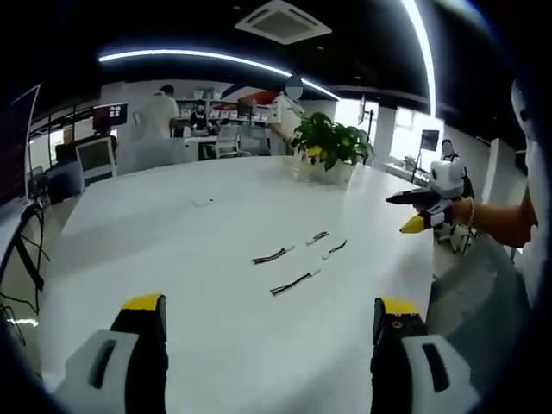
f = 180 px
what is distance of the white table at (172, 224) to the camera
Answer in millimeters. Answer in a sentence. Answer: The distance between the lens and the white table at (172, 224) is 376 mm.
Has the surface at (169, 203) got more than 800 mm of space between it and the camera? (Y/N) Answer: N
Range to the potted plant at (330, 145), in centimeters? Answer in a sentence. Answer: The range from the camera to the potted plant at (330, 145) is 73.3 cm.
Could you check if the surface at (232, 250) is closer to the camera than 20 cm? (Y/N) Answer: N
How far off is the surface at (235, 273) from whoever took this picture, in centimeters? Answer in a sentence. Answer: The surface at (235, 273) lies at roughly 27.7 cm from the camera.
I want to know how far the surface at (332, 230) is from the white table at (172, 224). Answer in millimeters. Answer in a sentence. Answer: The surface at (332, 230) and the white table at (172, 224) are 384 mm apart.
